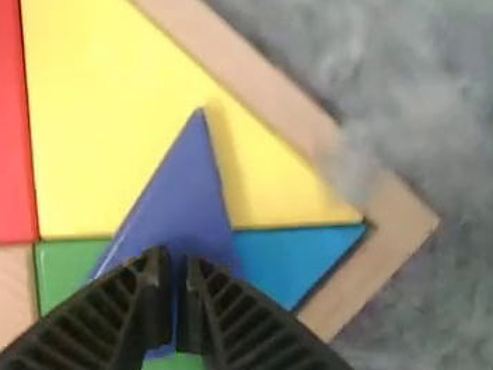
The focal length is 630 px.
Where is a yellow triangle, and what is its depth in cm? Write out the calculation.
Location: (114, 88)
Edge pixels: (39, 225), (190, 59)
Size in pixels = √((190 − 39)² + (225 − 59)²) = 224 px
True size ≈ 4.7 cm
Depth = focal length × true size / size in pixels = 630 × 4.7 / 224 = 13.2 cm
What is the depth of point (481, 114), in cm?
14.5
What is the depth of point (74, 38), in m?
0.13
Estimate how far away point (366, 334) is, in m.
0.15
